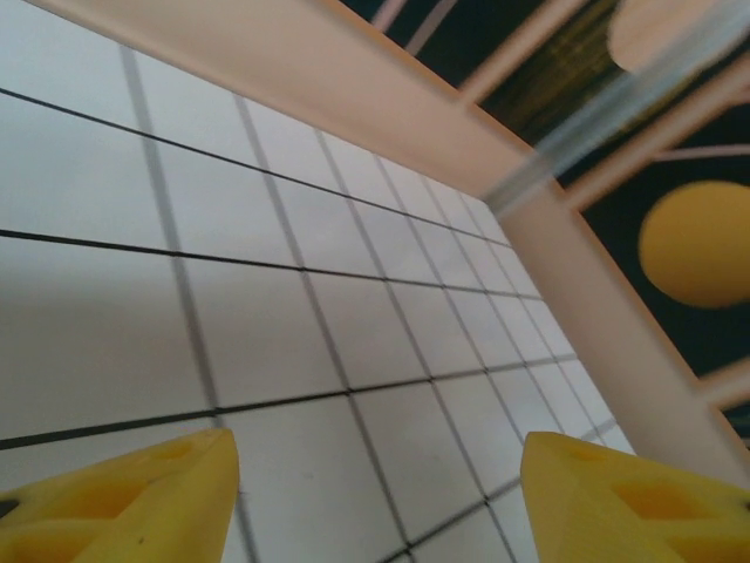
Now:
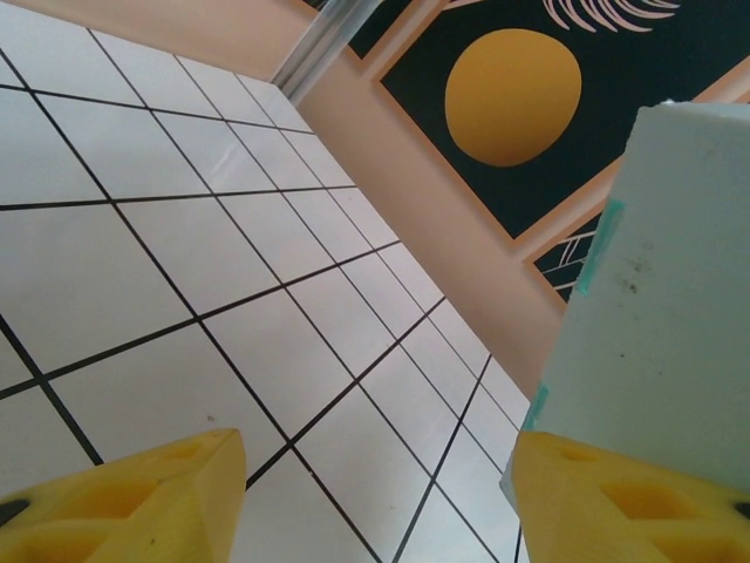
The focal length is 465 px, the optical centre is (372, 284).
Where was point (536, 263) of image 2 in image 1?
[723, 411]
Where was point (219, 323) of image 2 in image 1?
[444, 385]
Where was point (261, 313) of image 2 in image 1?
[471, 387]
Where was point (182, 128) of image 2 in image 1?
[425, 231]
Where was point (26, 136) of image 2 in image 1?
[346, 227]
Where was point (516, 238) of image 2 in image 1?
[700, 378]
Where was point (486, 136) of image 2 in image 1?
[681, 275]
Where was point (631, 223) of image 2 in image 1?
out of view
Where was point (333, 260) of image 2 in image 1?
[522, 359]
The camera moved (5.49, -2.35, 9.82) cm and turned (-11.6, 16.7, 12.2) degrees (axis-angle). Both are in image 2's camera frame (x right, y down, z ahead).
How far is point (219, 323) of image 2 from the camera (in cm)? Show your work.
In image 1: (444, 385)
Lens distortion: small
With the camera's turn undone = (444, 385) rotated by (11.6, -16.7, -12.2) degrees = (317, 286)
Disparity in x = 317 − 219 = 98 px
Pixels from centre = 317 − 372 = -55 px
Depth = (focal length × move right − pixels from centre × move ahead) / disparity = (465 × 5.49 − (-55) × 9.82) / 98 = (2552.85 − (-540.1)) / 98 = 3092.95 / 98 = 31.6 cm
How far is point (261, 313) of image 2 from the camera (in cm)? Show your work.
In image 1: (471, 387)
Lens distortion: small
With the camera's turn undone = (471, 387) rotated by (11.6, -16.7, -12.2) degrees = (343, 282)
Disparity in x = 343 − 261 = 82 px
Pixels from centre = 343 − 372 = -29 px
Depth = (focal length × move right − pixels from centre × move ahead) / disparity = (465 × 5.49 − (-29) × 9.82) / 82 = (2552.85 − (-284.78)) / 82 = 2837.63 / 82 = 34.6 cm
